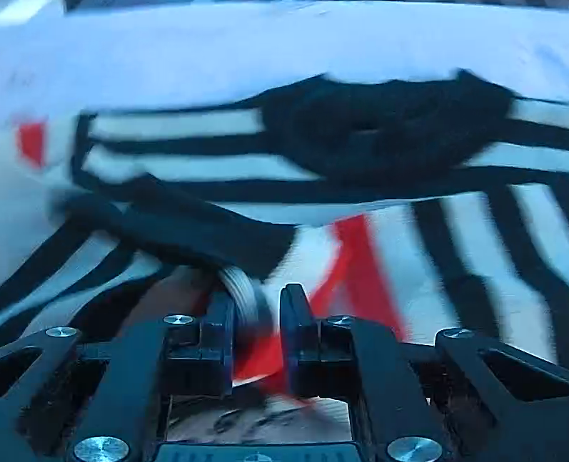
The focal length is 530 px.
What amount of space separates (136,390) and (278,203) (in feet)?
0.654

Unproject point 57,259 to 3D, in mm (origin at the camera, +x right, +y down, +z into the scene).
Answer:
(-112, 16, 248)

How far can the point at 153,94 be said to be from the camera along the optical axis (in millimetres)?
362

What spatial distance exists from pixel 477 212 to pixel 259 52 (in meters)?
0.222

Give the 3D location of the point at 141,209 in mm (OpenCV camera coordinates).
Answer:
(-74, -11, 269)

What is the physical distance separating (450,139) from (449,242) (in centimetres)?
7.4

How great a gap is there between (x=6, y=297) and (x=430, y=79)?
0.939 ft

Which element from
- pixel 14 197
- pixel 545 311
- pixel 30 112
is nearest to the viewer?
pixel 545 311

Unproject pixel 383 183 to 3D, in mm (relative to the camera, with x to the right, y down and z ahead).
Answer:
(50, -23, 266)

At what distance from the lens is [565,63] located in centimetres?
33.5

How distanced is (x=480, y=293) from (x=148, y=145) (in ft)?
0.687

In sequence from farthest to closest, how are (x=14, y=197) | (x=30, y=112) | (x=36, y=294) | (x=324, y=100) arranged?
1. (x=30, y=112)
2. (x=324, y=100)
3. (x=14, y=197)
4. (x=36, y=294)

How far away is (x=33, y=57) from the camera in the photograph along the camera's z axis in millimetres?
440

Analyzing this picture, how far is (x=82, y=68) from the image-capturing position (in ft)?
1.344

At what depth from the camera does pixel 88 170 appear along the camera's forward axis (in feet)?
0.980

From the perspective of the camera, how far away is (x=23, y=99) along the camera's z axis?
386 millimetres

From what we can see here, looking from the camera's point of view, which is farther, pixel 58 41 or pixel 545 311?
pixel 58 41

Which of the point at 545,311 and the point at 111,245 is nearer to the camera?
the point at 545,311

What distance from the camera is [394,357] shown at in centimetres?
8.3

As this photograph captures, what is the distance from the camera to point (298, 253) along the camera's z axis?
234 mm

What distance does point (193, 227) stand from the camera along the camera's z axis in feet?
0.826

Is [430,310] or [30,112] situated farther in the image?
[30,112]

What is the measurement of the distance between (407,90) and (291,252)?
144 mm
